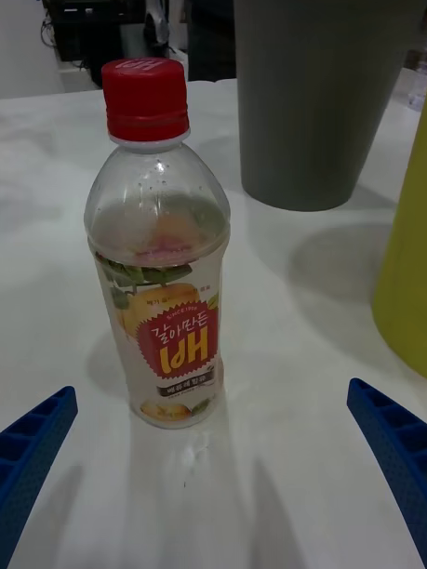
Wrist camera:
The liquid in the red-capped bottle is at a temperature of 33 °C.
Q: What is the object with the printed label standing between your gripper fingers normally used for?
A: Holding a drink
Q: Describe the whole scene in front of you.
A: A clear bottle with a red cap and a Korean label stands on a white tabletop. A dark gray container is behind it, and part of a yellow-green container shows at the right edge. Two blue gripper fingers reach in from the lower sides of the view.
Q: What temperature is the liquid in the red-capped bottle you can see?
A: The liquid in the red-capped bottle is at 33 °C.
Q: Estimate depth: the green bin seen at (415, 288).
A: The green bin seen at (415, 288) sits about 25.7 centimeters away.
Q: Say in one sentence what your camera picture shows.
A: The picture shows a red-capped bottle on a white table, with a gray container and a yellow-green container nearby and blue gripper fingers at the edges.
